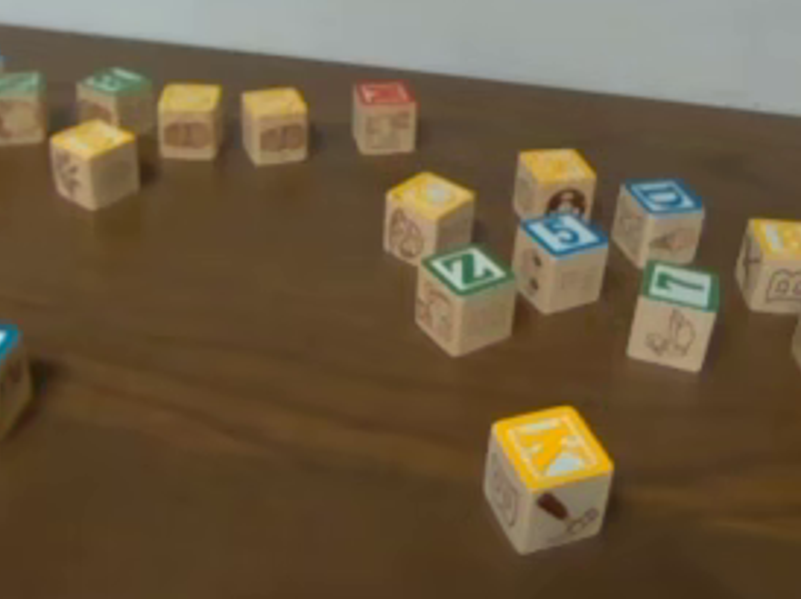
<question>Which way, right or left in the image, would the yellow block at (x=553, y=451) be shoved if the green-edged block at (x=676, y=284) were pushed straight into it?
A. left B. right</question>
<answer>A</answer>
<question>Moving sideways, through which edge could the yellow block at (x=553, y=451) leave the frame only after the longer trip: left or right?
A. right B. left</question>
<answer>B</answer>
<question>After rotating the image 180 degrees, would the green-edged block at (x=676, y=284) be shown higher than the yellow block at (x=553, y=451)?
A. yes B. no</question>
<answer>B</answer>
